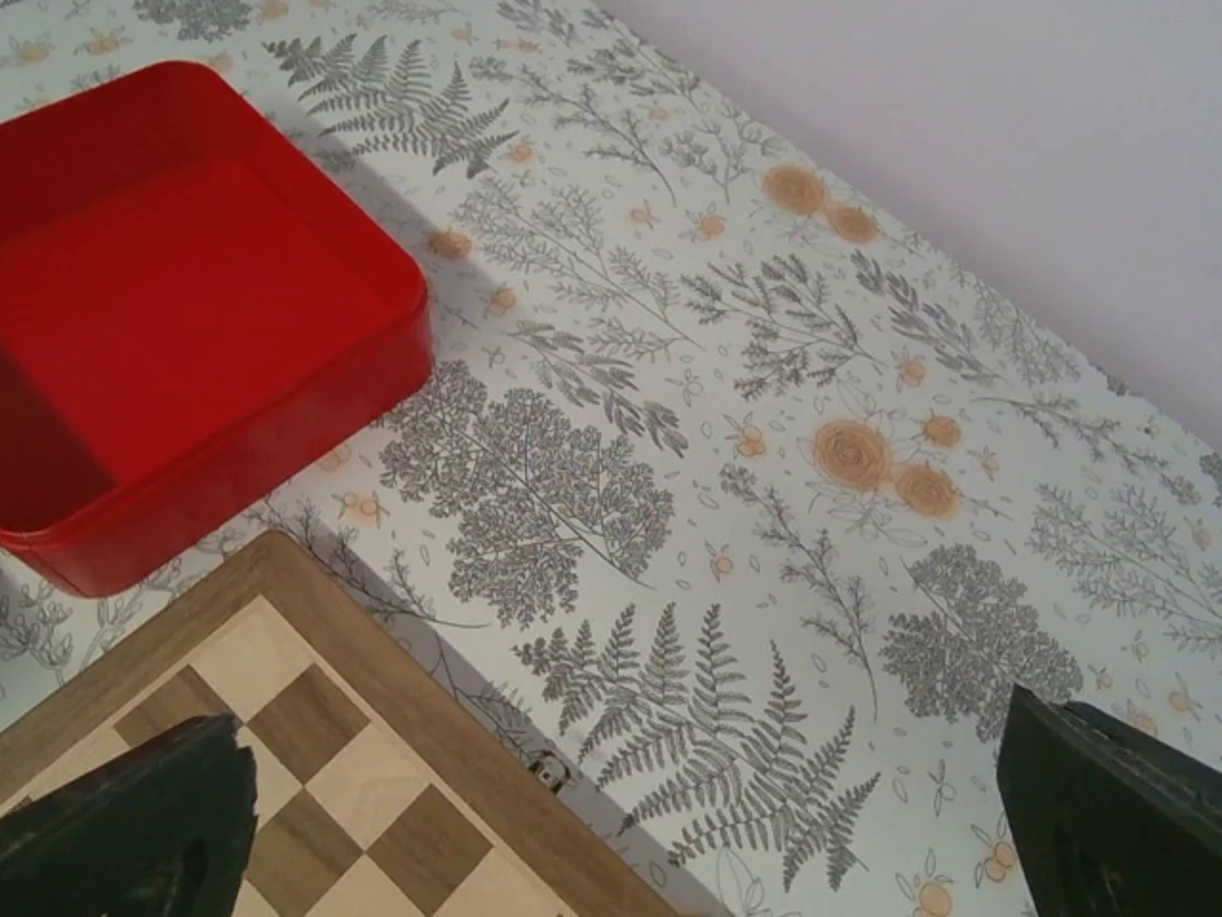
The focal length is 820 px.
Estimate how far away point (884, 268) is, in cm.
47.2
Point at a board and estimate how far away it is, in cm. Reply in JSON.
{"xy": [413, 826], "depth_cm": 27.7}
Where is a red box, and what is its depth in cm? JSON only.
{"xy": [121, 306], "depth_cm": 37.6}
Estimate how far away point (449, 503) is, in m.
0.361
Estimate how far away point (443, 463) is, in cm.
36.9
